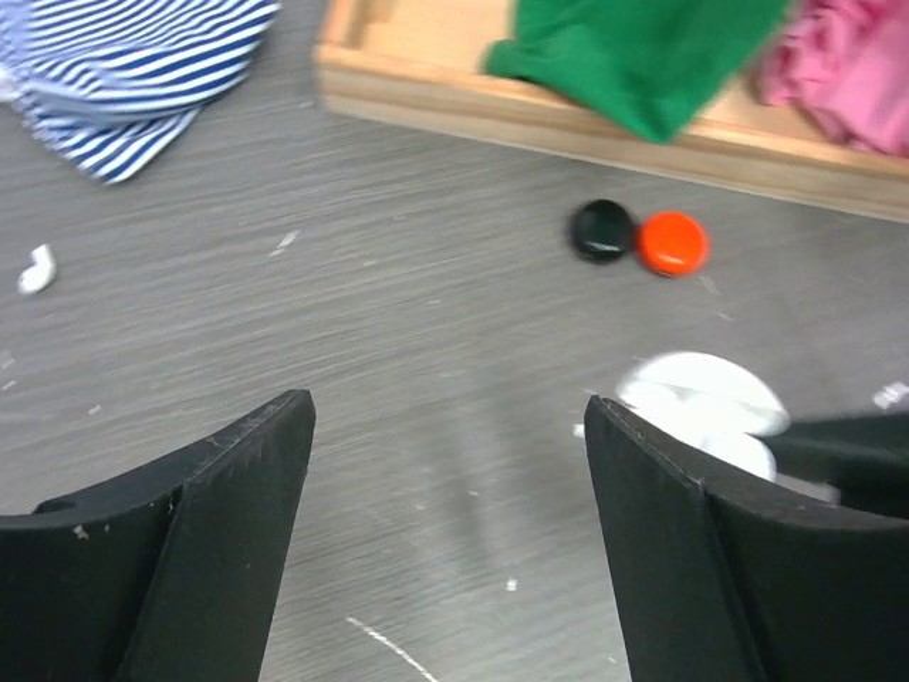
1. Measure how far the orange puck is from the gripper's fingertips. [centimeters] Leave out the unit.
31
2. How far is the tiny white earbud near column 39, row 276 displaced sideways from the gripper fingers in centimeters? Leave out the unit. Count right as positive.
-27
3. In this image, how far are the gripper's fingertips from the striped cloth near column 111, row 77 in centimeters? Leave out the unit.
38
4. How far ahead of the fingertips, along the approach axis, is the tiny white earbud near column 39, row 276 in centimeters? Leave out the unit.
18
